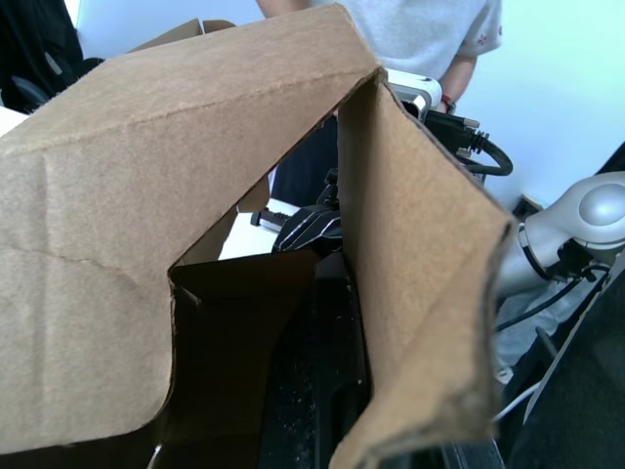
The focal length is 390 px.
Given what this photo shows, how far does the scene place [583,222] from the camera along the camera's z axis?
1.027 feet

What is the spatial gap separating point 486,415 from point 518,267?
0.349 meters

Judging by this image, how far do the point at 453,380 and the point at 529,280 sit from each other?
35.3 centimetres

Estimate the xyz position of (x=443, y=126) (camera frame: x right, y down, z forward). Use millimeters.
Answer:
(65, -53, 190)

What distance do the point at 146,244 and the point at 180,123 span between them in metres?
0.018

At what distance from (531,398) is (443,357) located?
34.5cm

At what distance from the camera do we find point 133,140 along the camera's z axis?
5.6 centimetres

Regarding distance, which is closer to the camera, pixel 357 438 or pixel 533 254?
pixel 357 438

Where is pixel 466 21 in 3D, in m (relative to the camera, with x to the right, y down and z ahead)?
(0.327, -0.450, 0.808)

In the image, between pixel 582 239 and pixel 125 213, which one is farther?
pixel 582 239

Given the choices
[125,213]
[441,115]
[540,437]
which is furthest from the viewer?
[540,437]

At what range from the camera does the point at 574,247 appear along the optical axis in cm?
32.1

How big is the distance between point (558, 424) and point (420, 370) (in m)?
0.309

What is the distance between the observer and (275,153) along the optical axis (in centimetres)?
5.6

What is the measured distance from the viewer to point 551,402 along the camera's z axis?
0.298 meters

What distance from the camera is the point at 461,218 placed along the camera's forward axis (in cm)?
5.7

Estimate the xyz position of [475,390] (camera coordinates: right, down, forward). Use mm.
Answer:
(22, 21, 51)

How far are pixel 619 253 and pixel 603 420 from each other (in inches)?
4.95

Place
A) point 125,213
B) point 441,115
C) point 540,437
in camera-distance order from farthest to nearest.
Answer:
point 540,437, point 441,115, point 125,213

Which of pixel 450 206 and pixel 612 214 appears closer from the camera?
pixel 450 206

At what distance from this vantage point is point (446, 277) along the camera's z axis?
0.060m

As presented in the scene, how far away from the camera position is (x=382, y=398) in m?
0.072

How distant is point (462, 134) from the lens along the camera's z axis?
0.189 m
